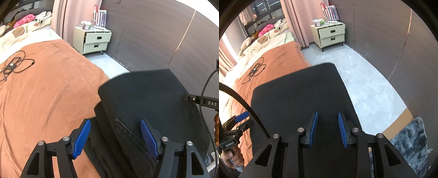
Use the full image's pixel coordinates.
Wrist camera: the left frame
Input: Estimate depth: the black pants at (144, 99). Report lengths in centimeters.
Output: ~13.4 cm.
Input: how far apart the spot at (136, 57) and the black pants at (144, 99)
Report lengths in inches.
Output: ~41.0 in.
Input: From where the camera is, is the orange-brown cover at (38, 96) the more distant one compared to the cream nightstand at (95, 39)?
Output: No.
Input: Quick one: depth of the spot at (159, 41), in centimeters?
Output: ~76.4 cm.
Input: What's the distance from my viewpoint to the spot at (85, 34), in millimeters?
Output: ~943 mm.
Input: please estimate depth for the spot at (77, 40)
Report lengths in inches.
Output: ~43.1 in.
